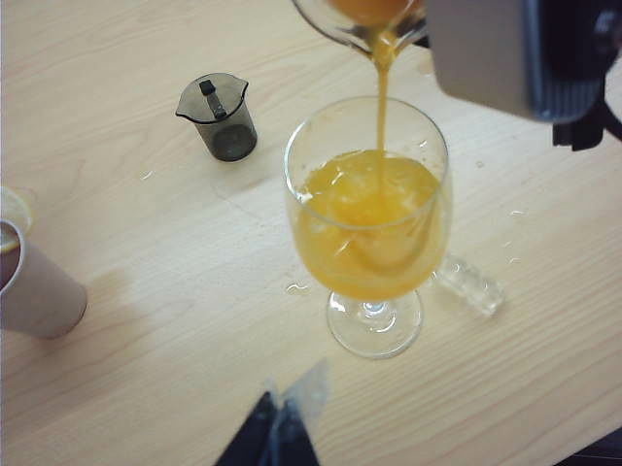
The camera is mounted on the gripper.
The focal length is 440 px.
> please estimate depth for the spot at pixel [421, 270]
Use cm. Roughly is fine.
20
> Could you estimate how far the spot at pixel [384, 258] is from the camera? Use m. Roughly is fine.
0.19
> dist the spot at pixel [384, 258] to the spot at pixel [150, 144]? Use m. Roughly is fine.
0.36
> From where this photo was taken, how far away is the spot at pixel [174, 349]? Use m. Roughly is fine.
0.36
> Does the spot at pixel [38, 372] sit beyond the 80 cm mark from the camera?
no
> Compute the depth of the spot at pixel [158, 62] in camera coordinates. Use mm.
517
